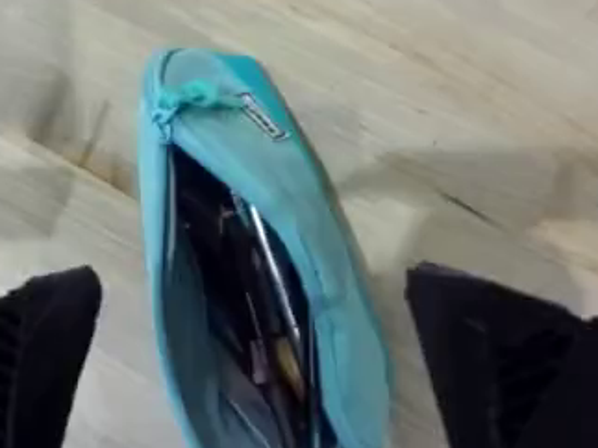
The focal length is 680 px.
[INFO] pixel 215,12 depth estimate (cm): 39.5
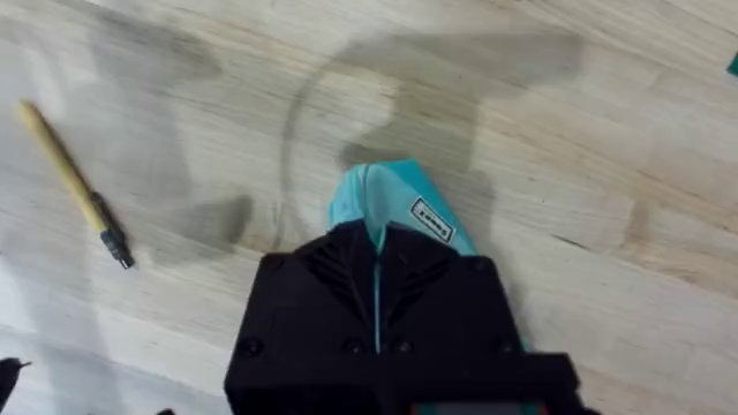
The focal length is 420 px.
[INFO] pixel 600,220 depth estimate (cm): 31.2
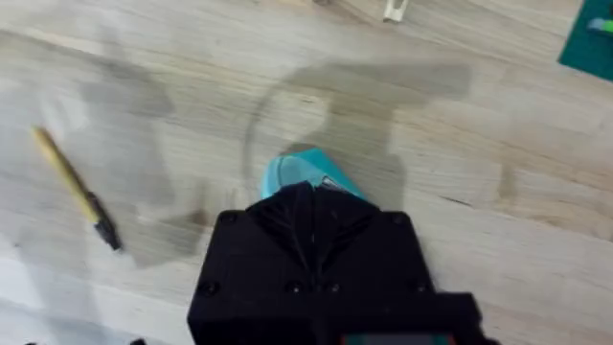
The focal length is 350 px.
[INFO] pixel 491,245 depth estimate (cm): 34.3
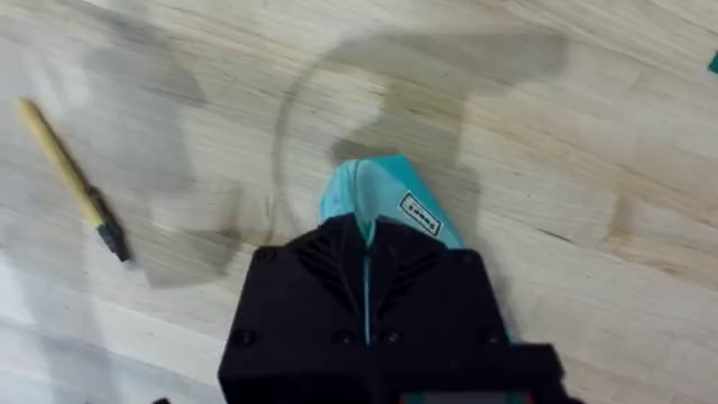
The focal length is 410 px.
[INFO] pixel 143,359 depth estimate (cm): 35.9
